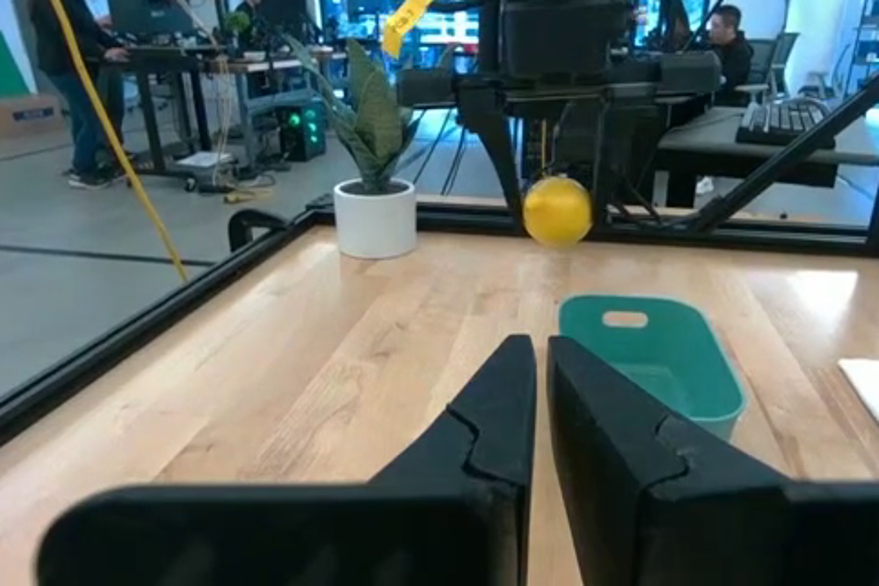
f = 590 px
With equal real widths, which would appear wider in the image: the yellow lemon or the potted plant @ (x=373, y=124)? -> The yellow lemon.
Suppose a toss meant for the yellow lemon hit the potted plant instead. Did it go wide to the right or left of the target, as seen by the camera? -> Left.
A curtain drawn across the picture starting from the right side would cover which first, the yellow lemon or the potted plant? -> The yellow lemon.
